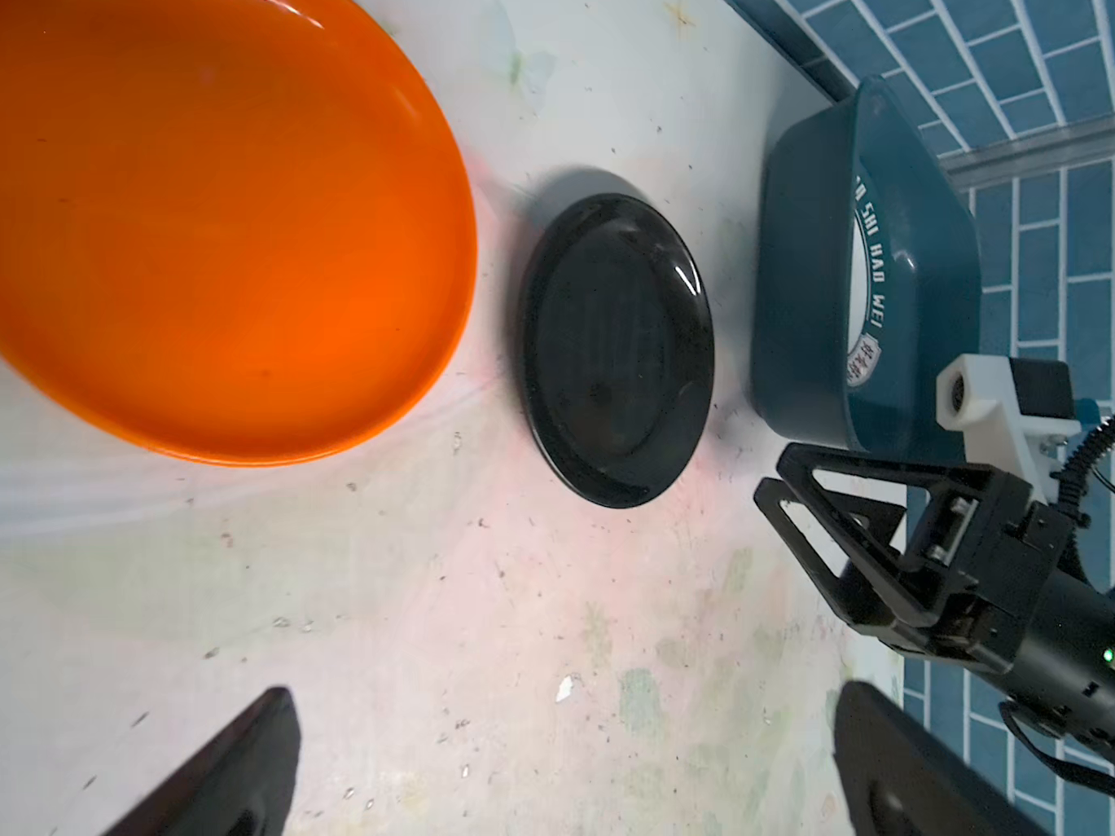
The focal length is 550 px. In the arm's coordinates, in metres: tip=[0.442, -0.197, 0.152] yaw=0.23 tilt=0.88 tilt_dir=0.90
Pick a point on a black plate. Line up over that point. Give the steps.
Black plate: pixel (614, 304)
Going straight down, the gripper lands at: (300, 545)
Offset right in the picture: about 0.153 m
Offset up in the picture: about 0.096 m
Picture right, in the arm's axes = (cos(yaw), sin(yaw)) = (cos(0.23), sin(0.23)) = (0.974, 0.228)
Picture up, in the arm's axes = (-sin(yaw), cos(yaw)) = (-0.228, 0.974)
Move = offset right * picture right + offset up * picture up = 0.153 * (0.974, 0.228) + 0.096 * (-0.228, 0.974) = (0.127, 0.128) m
New position = tip + move = (0.442, -0.197) + (0.127, 0.128) = (0.569, -0.069) m
Length of the move = sqrt(0.127^2 + 0.128^2) = 0.180 m
Lined up already (within 0.02 m)? 0.180 >= 0.02, so no
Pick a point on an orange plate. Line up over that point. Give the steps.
Orange plate: pixel (190, 192)
Going straight down, the gripper lands at: (300, 545)
Offset right in the picture: about -0.035 m
Offset up in the picture: about 0.109 m
Picture right, in the arm's axes = (cos(yaw), sin(yaw)) = (cos(0.23), sin(0.23)) = (0.974, 0.228)
Picture up, in the arm's axes = (-sin(yaw), cos(yaw)) = (-0.228, 0.974)
Move = offset right * picture right + offset up * picture up = -0.035 * (0.974, 0.228) + 0.109 * (-0.228, 0.974) = (-0.059, 0.098) m
New position = tip + move = (0.442, -0.197) + (-0.059, 0.098) = (0.383, -0.099) m
Length of the move = sqrt((-0.059)^2 + 0.098^2) = 0.114 m
Lined up already (within 0.02 m)? 0.114 >= 0.02, so no
